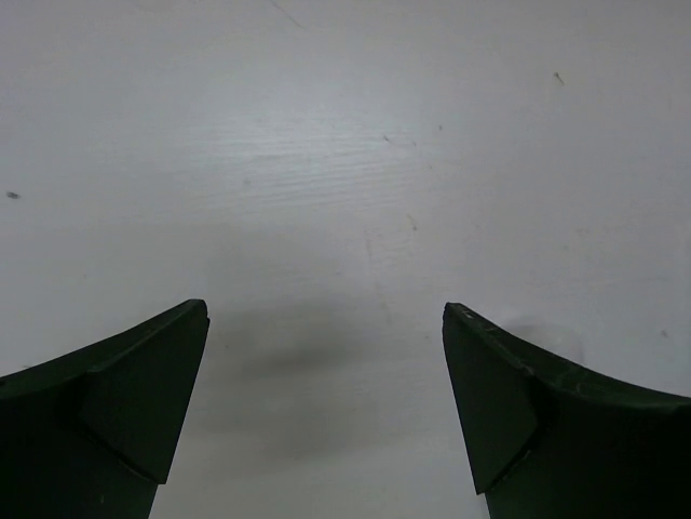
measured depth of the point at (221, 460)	27.1cm
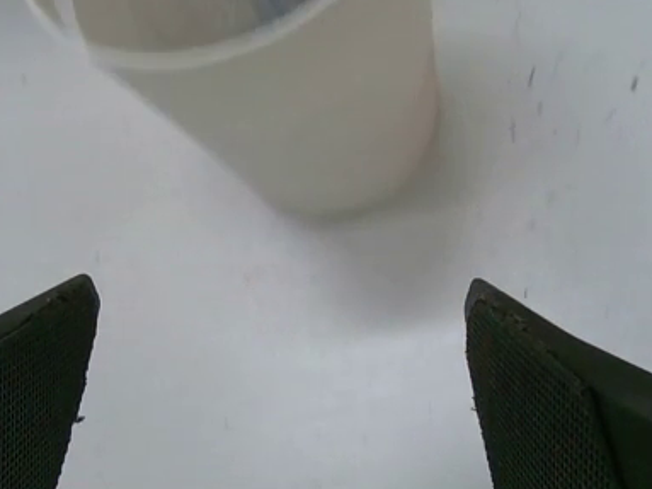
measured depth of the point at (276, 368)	46.7cm
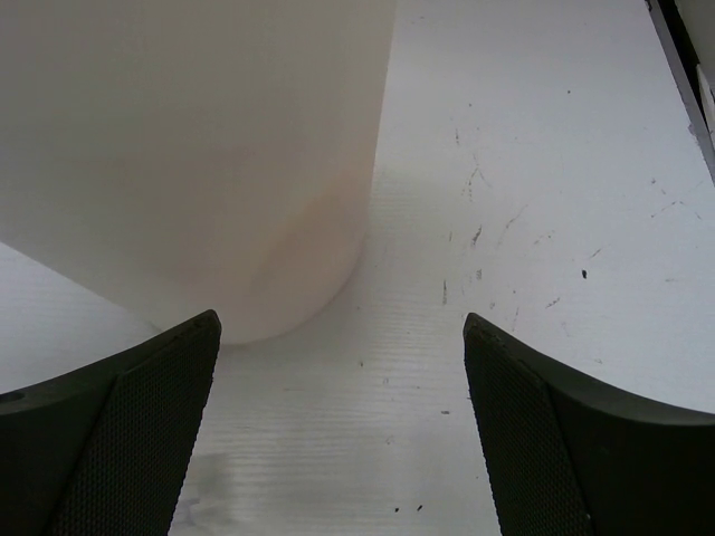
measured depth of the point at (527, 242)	27.3cm
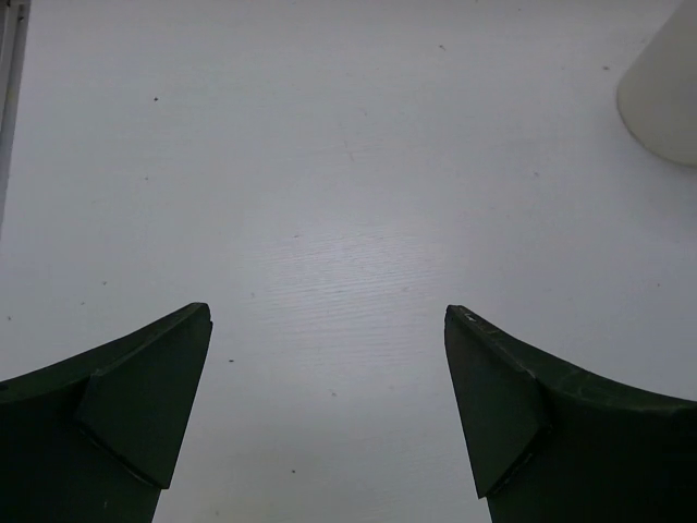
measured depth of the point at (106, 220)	44.5cm
